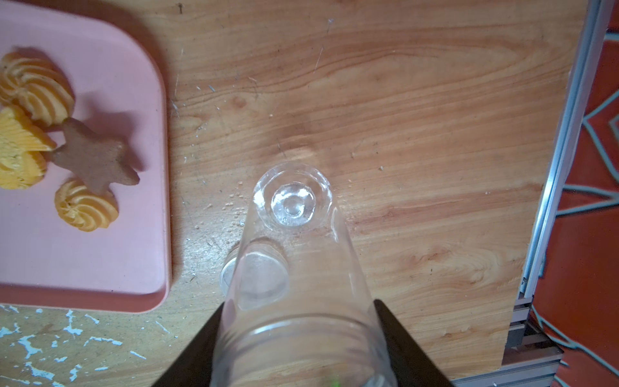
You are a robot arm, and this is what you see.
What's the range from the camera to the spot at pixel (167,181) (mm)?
175
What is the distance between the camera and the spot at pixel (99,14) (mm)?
137
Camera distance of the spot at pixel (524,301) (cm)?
28.3
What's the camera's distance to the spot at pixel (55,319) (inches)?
8.6
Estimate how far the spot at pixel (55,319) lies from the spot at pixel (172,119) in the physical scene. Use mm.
236
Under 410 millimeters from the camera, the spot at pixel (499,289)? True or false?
True
